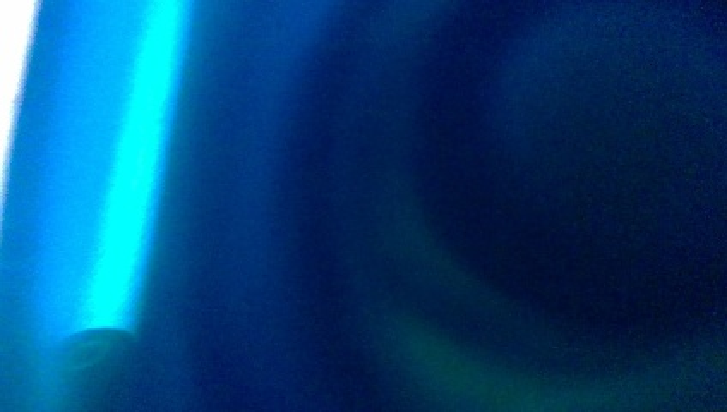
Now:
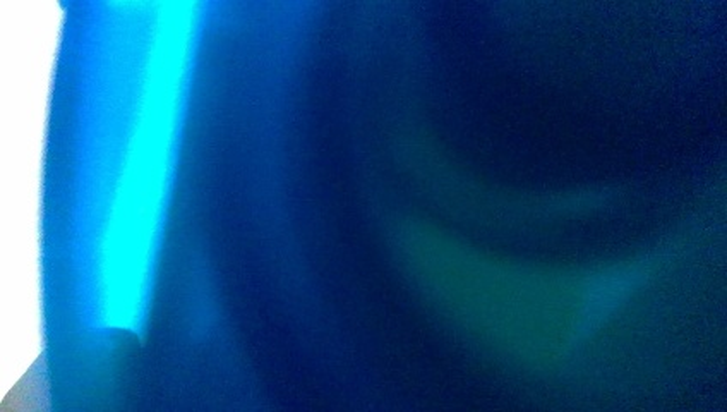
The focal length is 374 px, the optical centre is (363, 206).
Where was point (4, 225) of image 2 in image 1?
out of view
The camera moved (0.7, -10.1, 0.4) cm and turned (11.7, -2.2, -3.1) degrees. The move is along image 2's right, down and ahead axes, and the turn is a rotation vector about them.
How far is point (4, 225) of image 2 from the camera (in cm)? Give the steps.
Match in image 1: out of view, so can't triangulate
Estimated depth ≈ 19.9 cm
